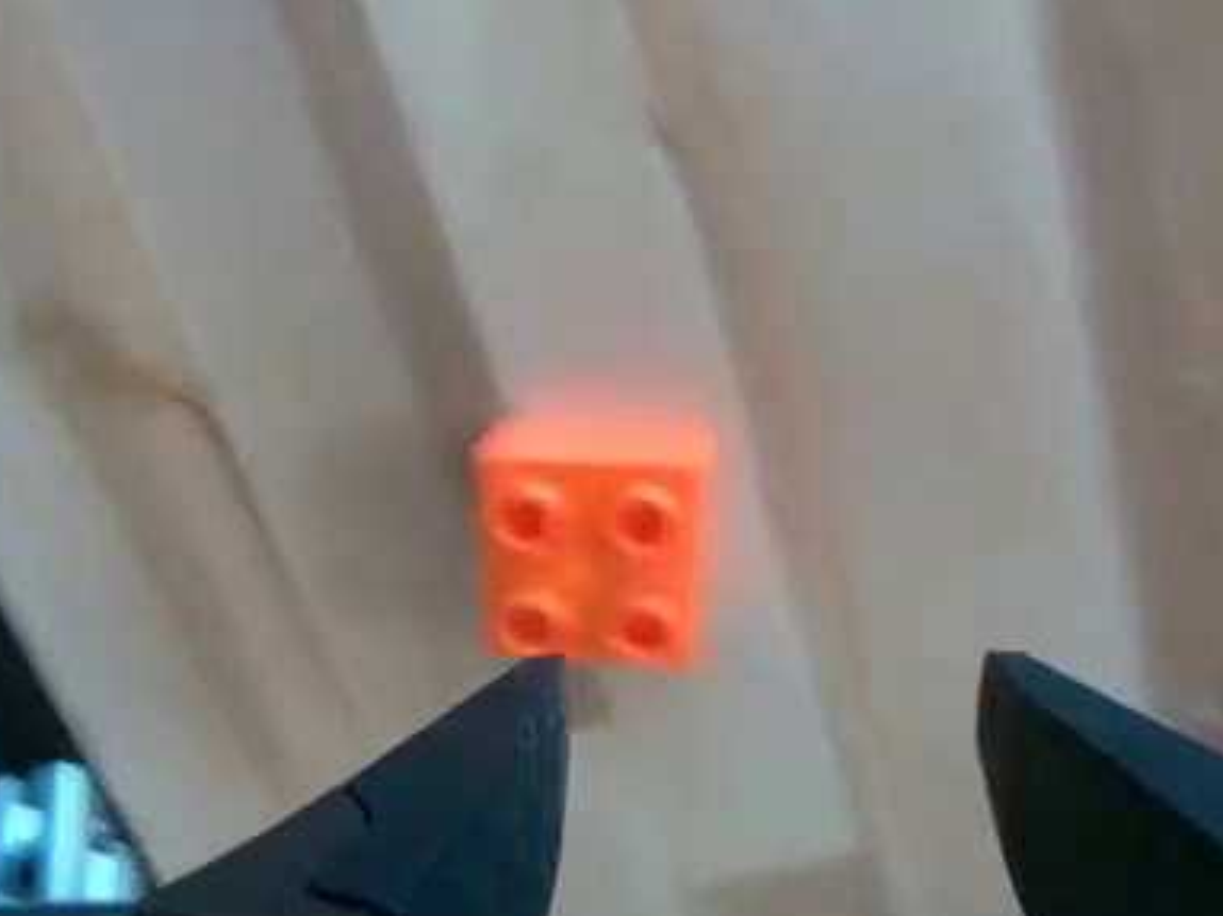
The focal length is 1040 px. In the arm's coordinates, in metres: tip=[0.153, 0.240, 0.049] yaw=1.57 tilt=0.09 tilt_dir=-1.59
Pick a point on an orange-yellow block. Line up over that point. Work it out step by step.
Orange-yellow block: pixel (598, 540)
Spot straight below the gripper: (789, 501)
Gap right in the picture ≈ -0.028 m
Gap up in the picture ≈ 0.002 m
Picture right, in the arm's axes = (cos(yaw), sin(yaw)) = (cos(1.57), sin(1.57)) = (0.001, 1.000)
Picture up, in the arm's axes = (-sin(yaw), cos(yaw)) = (-1.000, 0.001)
Move = gap right · picture right + gap up · picture up = -0.028 · (0.001, 1.000) + 0.002 · (-1.000, 0.001) = (-0.002, -0.028) m
New position = tip + move = (0.153, 0.240) + (-0.002, -0.028) = (0.151, 0.212) m
Distance to move = √((-0.002)² + (-0.028)²) = 0.028 m
Lined up before moving (within 0.02 m)? 0.028 ≥ 0.02, so no
